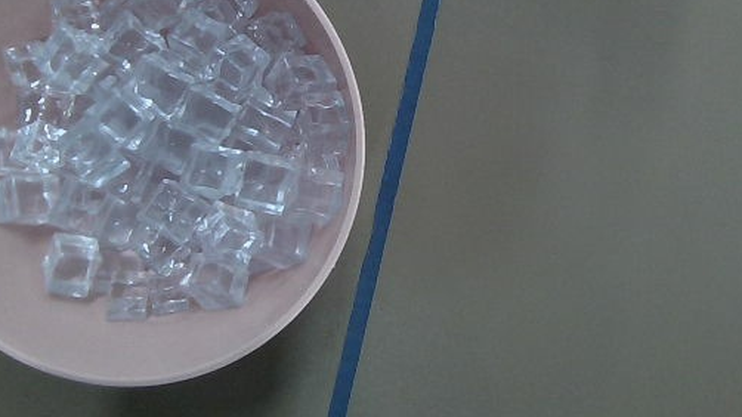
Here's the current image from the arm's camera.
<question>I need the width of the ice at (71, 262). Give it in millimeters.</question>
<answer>It's about 26 mm across.</answer>
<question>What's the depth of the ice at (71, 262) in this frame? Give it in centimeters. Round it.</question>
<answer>Depth: 34 cm.</answer>
